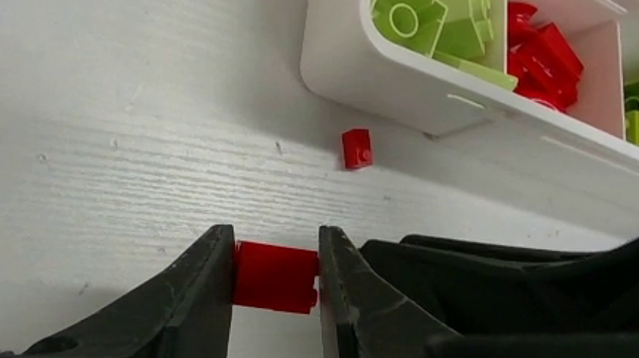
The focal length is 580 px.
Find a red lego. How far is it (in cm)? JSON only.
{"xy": [276, 276], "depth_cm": 13.8}
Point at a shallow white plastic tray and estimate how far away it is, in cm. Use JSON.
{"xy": [629, 34], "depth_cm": 31.8}
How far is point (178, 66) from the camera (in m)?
0.221
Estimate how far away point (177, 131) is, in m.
0.215
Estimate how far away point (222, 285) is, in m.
0.119
